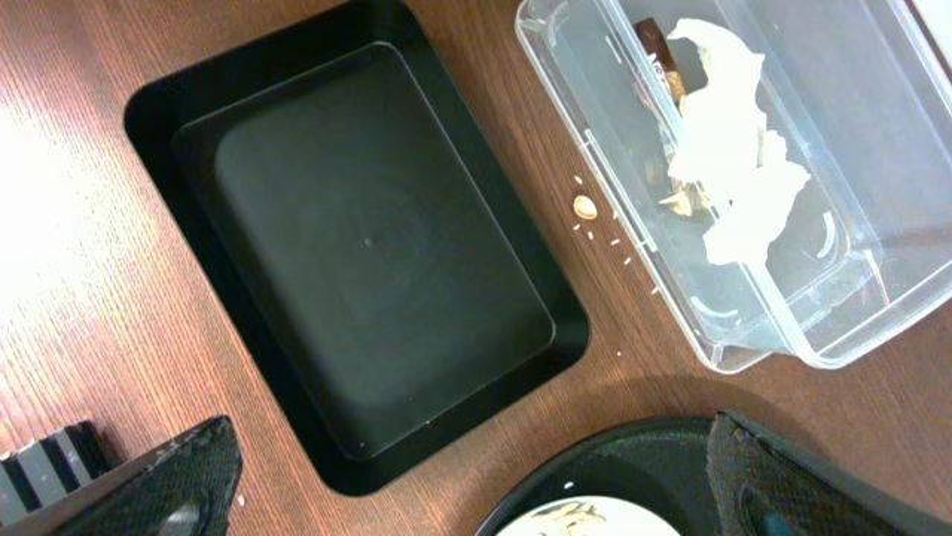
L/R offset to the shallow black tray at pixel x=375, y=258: 69 mm to the left
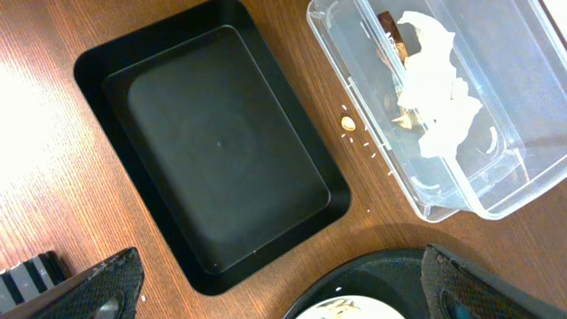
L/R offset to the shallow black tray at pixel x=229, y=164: 63 mm to the left
